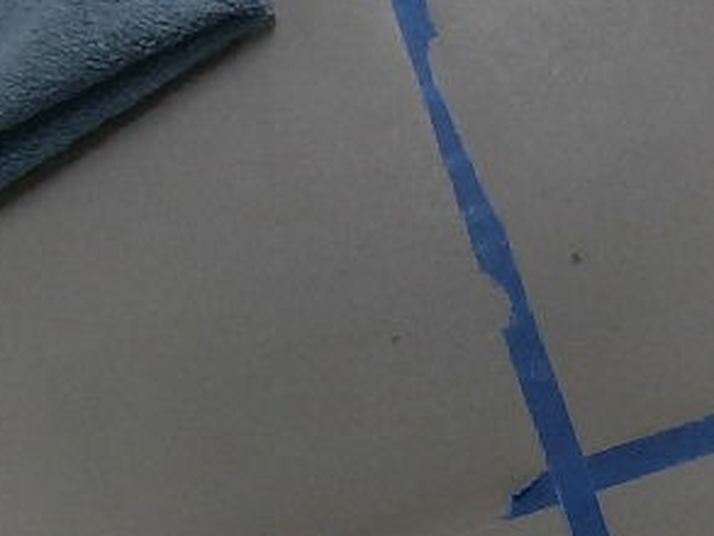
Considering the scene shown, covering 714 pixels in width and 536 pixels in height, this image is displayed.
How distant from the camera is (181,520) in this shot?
31.6cm

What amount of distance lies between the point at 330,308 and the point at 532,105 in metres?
0.081

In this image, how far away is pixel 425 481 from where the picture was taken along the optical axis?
307 millimetres

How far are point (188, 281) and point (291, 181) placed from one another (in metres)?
0.041

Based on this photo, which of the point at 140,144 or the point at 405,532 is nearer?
the point at 405,532

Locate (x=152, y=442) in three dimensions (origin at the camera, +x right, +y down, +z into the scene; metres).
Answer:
(-0.059, 0.050, 0.322)

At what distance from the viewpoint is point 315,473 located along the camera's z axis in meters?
0.312

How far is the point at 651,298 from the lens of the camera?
306mm

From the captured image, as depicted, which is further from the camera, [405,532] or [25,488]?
[25,488]

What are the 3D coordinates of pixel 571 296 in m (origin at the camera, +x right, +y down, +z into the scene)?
(0.059, 0.008, 0.310)

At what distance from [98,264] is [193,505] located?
77mm

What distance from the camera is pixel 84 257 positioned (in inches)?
13.25

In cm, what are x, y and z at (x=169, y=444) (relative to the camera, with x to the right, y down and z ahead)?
(-5.4, 5.1, 32.1)

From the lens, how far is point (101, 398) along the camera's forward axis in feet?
1.073

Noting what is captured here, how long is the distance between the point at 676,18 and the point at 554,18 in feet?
0.111

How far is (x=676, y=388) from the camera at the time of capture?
0.300 metres

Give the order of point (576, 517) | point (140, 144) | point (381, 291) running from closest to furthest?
1. point (576, 517)
2. point (381, 291)
3. point (140, 144)

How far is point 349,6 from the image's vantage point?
1.108 feet

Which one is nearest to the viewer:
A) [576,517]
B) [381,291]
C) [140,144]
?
[576,517]

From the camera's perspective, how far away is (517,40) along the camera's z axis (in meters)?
0.327

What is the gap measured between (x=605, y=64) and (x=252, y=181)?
10.6 cm

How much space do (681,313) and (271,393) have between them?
11.6 cm

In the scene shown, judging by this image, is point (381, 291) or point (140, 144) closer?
point (381, 291)
